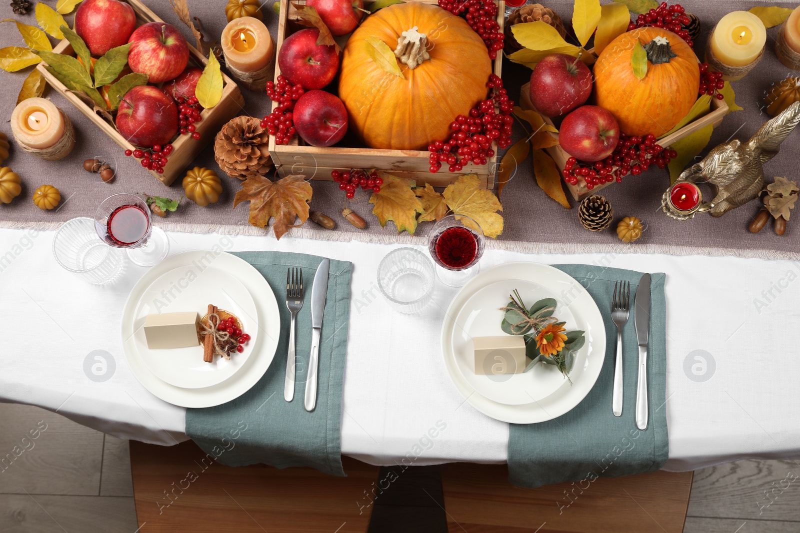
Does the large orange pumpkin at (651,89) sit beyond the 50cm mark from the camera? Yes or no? Yes.
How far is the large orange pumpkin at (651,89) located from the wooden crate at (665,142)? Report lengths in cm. Approx. 9.3cm.
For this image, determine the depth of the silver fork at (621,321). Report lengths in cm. Approx. 91.3cm.
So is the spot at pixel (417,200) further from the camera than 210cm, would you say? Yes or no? No.
